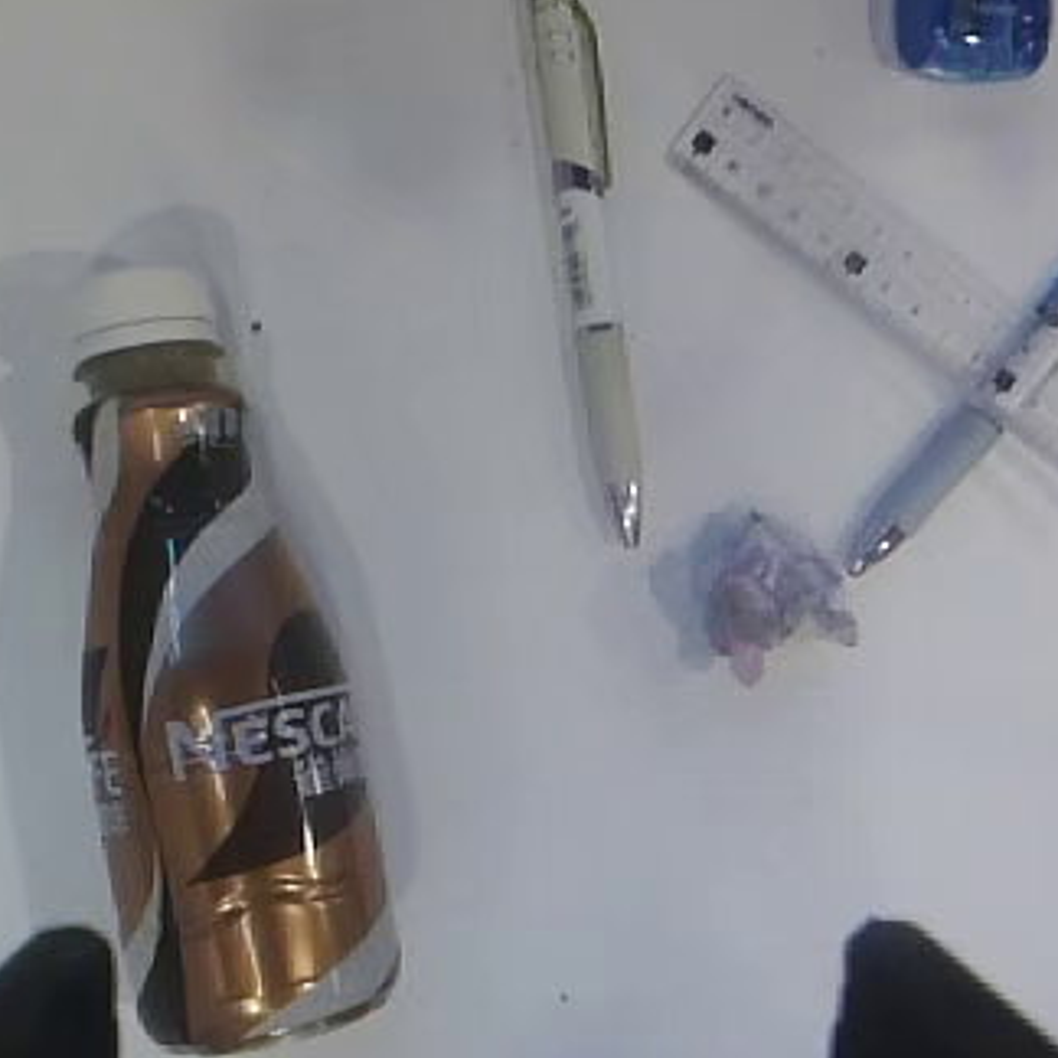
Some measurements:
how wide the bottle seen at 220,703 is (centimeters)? 5.2 centimeters
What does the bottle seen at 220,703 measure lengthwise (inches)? 6.4 inches
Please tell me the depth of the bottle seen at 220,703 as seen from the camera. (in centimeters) 32.4 centimeters
